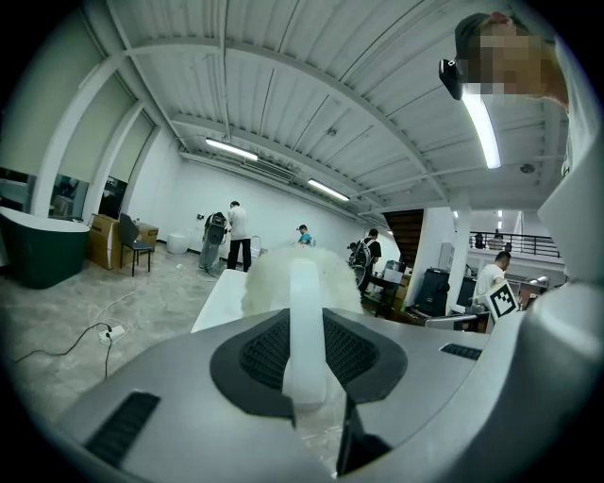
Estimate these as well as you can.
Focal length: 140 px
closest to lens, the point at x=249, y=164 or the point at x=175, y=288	The point at x=175, y=288
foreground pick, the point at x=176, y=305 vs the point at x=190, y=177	The point at x=176, y=305
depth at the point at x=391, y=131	4 ft
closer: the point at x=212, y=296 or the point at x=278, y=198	The point at x=212, y=296
